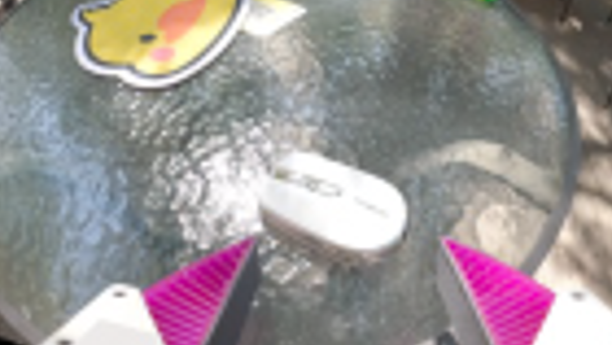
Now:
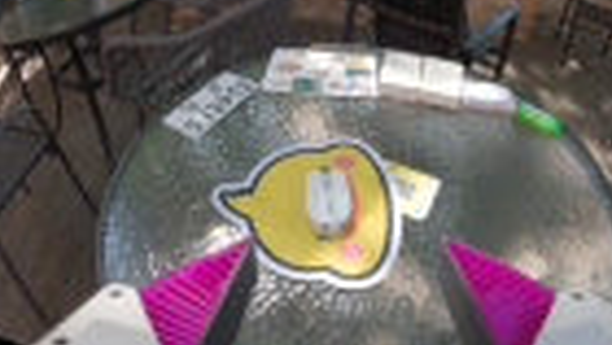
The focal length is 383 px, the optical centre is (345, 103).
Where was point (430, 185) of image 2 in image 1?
[292, 11]
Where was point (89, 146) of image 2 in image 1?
hidden
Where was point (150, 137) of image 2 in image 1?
out of view
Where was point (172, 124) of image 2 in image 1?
out of view
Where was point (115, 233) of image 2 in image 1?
out of view
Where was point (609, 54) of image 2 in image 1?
out of view
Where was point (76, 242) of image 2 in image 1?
hidden
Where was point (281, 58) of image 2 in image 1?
out of view
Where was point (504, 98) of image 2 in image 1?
out of view
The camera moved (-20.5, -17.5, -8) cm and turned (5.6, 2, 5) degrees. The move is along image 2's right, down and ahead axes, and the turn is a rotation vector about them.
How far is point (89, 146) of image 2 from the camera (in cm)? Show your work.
In image 1: hidden, so can't triangulate
Estimated depth ≈ 149.0 cm
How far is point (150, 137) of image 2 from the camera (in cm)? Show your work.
In image 1: out of view, so can't triangulate
Estimated depth ≈ 55.7 cm
